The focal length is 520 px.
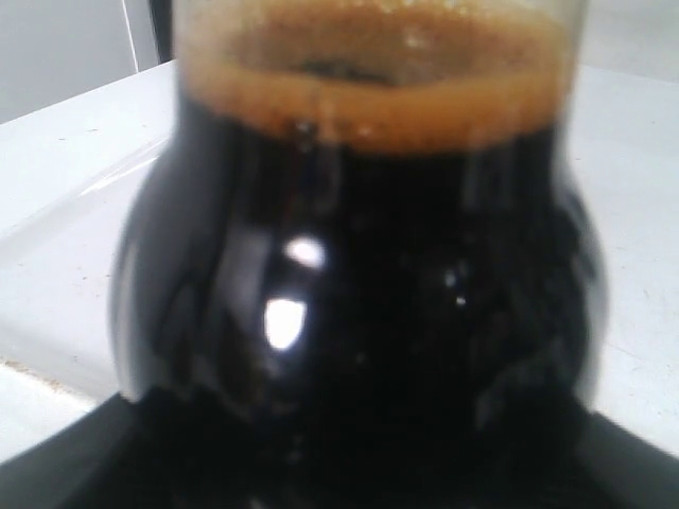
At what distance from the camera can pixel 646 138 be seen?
0.457 meters

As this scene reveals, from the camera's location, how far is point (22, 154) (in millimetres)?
420

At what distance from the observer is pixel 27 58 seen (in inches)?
21.20

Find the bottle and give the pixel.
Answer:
[361, 265]

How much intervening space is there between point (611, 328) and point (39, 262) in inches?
13.03

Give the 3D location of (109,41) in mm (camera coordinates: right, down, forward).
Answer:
(-247, -205, 572)

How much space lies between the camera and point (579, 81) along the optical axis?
0.567 meters

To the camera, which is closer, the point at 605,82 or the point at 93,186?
the point at 93,186

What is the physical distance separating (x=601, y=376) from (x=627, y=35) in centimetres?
60.8

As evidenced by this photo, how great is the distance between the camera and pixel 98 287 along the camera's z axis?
0.305 meters

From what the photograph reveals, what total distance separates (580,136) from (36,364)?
17.34 inches

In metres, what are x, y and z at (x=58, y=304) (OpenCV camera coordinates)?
(-0.155, 0.041, 0.293)

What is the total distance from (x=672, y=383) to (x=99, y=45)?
58.9 centimetres

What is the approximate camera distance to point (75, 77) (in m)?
0.567

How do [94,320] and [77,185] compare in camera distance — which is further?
[77,185]

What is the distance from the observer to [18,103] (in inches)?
21.63

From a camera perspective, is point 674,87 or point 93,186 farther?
point 674,87

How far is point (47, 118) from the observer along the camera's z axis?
1.554ft
